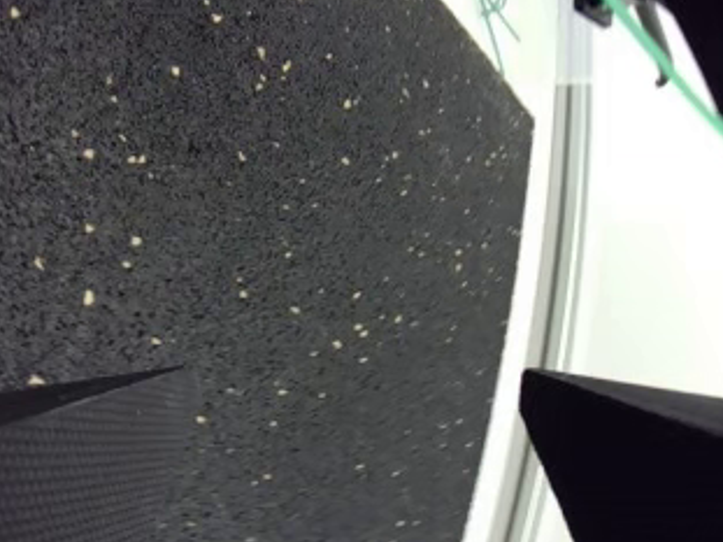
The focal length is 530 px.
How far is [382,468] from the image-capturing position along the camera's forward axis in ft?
1.099

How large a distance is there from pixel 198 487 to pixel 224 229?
0.127m

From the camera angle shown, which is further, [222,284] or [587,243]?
[587,243]

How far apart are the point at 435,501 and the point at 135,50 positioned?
0.364 metres

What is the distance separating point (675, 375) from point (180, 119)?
494mm

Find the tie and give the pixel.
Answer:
(647, 50)

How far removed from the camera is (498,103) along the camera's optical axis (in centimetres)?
46.4

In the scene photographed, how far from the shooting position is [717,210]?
47.6 centimetres

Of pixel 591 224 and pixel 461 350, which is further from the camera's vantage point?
pixel 591 224

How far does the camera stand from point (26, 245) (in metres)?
0.177

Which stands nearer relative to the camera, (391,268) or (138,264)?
(138,264)

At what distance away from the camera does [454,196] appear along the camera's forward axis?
15.79 inches

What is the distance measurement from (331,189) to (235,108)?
77 mm

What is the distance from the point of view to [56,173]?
18.5 centimetres

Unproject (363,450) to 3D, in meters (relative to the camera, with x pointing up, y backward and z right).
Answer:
(-0.113, -0.322, 0.001)

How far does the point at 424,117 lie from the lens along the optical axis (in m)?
0.373

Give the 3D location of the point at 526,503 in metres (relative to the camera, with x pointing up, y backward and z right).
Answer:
(-0.235, -0.477, 0.164)

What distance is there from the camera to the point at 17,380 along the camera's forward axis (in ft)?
0.567
